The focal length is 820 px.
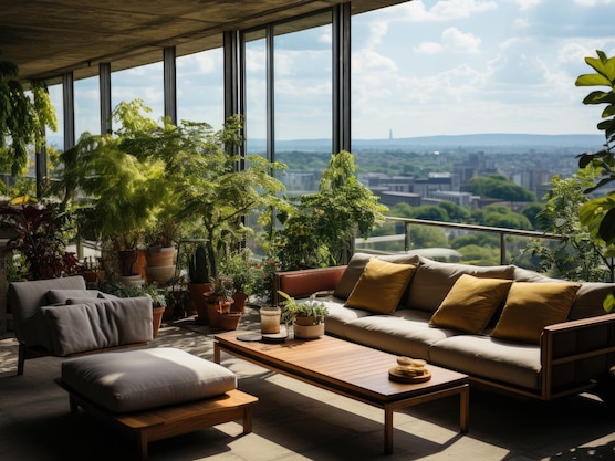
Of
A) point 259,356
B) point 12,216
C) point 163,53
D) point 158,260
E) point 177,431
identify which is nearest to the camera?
point 177,431

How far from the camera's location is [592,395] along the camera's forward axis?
18.9 feet

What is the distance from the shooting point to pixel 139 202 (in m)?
9.08

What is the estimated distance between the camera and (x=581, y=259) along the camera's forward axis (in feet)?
22.6

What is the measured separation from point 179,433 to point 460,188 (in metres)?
7.68

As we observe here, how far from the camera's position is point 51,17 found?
980 centimetres

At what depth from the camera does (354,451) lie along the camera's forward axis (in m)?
4.72

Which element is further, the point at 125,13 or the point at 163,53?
the point at 163,53

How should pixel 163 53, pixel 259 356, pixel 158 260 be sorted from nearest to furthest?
1. pixel 259 356
2. pixel 158 260
3. pixel 163 53

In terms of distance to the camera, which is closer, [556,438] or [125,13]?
[556,438]

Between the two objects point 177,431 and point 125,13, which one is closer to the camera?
point 177,431

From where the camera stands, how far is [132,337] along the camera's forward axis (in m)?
6.05

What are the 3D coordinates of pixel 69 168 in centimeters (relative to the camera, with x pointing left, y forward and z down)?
(302, 1041, -78)

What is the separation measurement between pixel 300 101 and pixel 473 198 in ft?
9.48

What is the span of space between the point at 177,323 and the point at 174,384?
3.85 meters

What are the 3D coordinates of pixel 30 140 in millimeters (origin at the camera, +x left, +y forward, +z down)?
(4193, 12437, -1356)

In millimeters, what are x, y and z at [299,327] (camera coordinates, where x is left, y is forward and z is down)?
(61, 6016, 712)

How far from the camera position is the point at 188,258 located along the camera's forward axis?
902 centimetres

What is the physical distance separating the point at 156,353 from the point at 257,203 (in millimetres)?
3585

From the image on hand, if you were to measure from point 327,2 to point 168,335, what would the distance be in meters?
3.90

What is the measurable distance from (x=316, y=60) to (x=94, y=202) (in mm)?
3055

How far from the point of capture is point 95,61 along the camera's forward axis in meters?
14.1

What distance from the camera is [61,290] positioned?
6.25 meters
